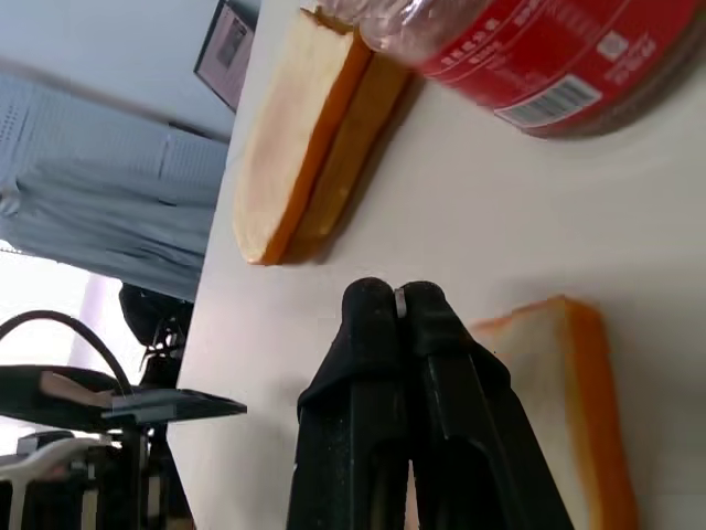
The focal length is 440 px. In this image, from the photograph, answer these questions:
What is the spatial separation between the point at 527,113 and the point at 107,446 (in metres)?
0.24

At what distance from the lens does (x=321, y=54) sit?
20.9cm

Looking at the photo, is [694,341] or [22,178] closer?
[694,341]

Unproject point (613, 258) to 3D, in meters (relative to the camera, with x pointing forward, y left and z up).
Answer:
(0.105, -0.066, 0.002)

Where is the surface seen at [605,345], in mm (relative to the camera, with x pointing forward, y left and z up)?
(100, -61, -18)

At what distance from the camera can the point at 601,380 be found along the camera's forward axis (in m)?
0.10

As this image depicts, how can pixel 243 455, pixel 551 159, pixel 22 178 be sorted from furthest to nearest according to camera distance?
1. pixel 22 178
2. pixel 243 455
3. pixel 551 159

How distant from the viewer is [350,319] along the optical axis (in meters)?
0.08

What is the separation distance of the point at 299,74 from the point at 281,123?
0.090 ft

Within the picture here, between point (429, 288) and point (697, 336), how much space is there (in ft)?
0.18

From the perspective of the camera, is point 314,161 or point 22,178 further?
point 22,178

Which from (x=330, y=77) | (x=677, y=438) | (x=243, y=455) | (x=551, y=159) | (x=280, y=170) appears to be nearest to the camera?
(x=677, y=438)

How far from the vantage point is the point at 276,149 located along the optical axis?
241mm

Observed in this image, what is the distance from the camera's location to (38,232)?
4.020 feet

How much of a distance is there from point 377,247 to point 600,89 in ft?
0.40

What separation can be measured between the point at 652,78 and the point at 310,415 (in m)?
0.11

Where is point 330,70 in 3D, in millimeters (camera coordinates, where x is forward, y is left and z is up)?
(195, 7, 89)

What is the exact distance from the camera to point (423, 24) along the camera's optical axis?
9.1cm

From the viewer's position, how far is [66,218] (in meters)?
1.25

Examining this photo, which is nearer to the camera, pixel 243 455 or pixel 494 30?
pixel 494 30

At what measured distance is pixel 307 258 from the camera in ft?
0.85

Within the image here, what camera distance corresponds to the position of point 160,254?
4.437 feet

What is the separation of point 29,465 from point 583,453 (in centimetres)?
23.8
